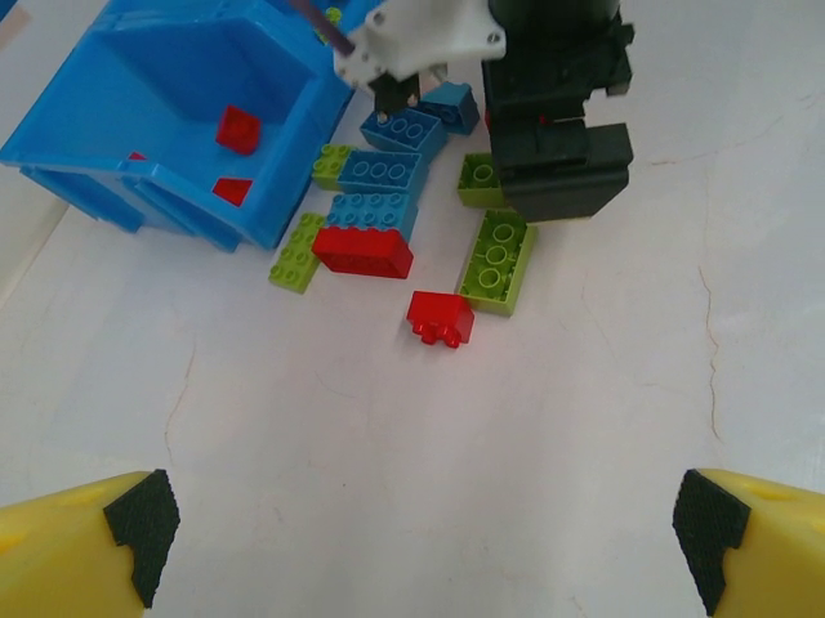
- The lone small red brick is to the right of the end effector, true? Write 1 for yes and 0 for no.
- 1
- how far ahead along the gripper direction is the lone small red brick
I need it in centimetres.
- 19.5 centimetres
